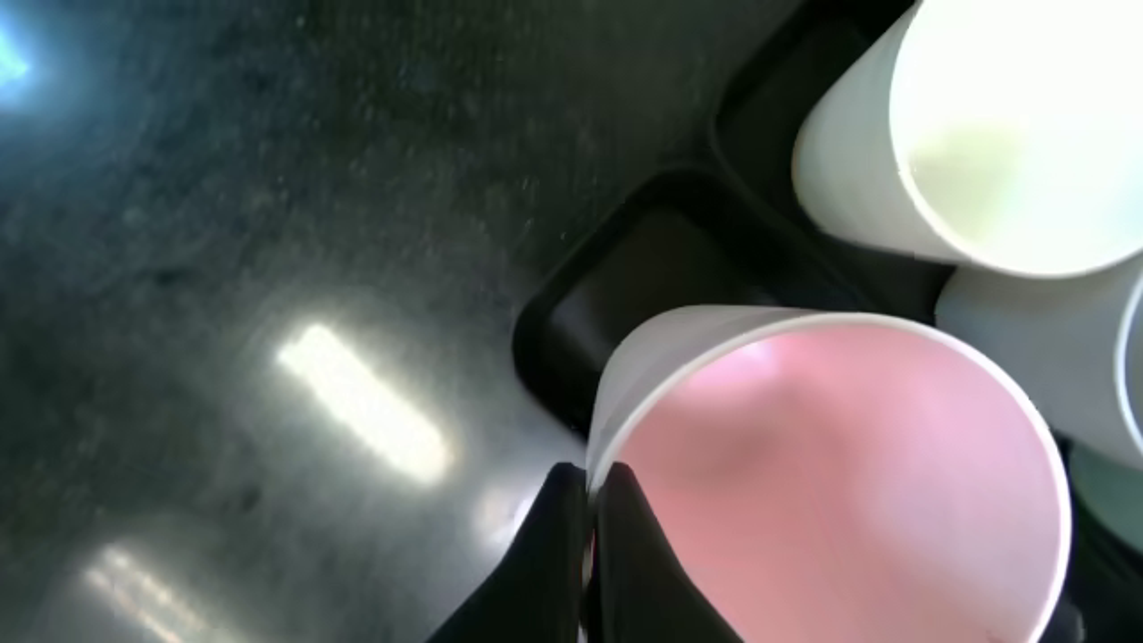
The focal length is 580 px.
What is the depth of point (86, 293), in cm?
21.1
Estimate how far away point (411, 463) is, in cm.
21.8
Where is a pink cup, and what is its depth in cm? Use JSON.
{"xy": [840, 483], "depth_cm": 13.5}
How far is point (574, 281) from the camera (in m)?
0.217
